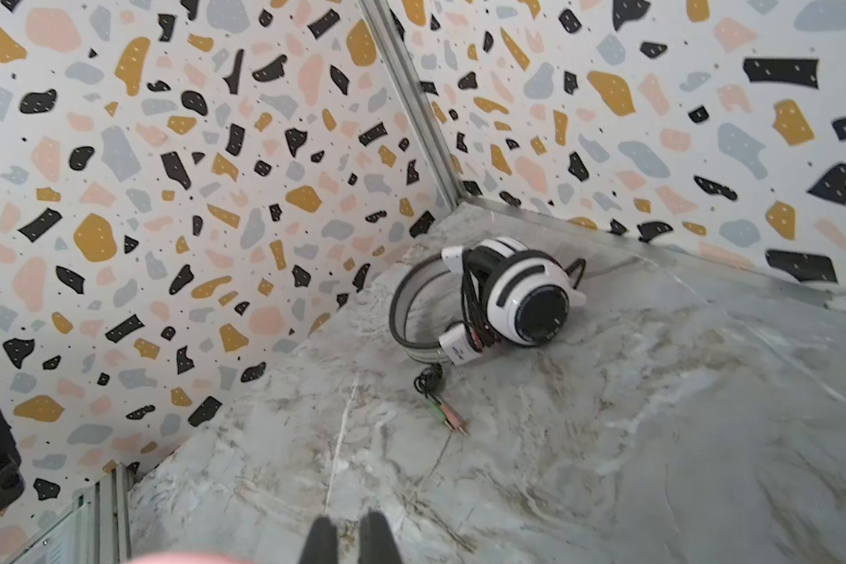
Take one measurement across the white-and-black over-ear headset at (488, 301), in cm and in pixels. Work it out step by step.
Physical size ≈ 11.2 cm
Endpoints: (476, 245), (497, 342)
Apparent size = sqrt((497 - 476)^2 + (342 - 245)^2) = 99 px
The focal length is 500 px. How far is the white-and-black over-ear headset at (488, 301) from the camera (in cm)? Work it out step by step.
Depth = focal length * physical size / apparent size = 500 * 11.2 / 99 = 56.6 cm
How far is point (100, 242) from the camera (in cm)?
73.6
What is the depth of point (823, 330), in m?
0.44
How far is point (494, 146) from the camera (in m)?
0.79
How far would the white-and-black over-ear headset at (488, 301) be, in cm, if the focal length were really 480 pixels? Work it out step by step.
Depth = focal length * physical size / apparent size = 480 * 11.2 / 99 = 54.3 cm
